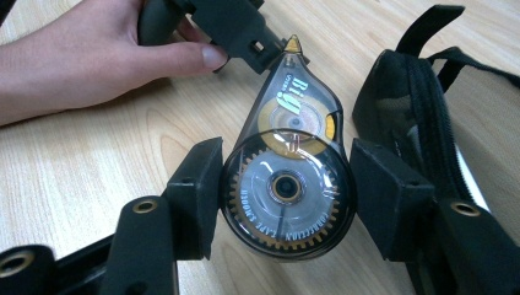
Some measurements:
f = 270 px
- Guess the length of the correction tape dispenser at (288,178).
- ~6.7 centimetres
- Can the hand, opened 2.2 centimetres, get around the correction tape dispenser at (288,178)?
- no
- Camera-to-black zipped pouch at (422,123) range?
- ~12.4 centimetres
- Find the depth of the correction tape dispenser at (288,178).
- ~8.9 centimetres
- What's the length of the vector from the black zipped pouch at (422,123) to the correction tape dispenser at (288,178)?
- ~7.8 centimetres
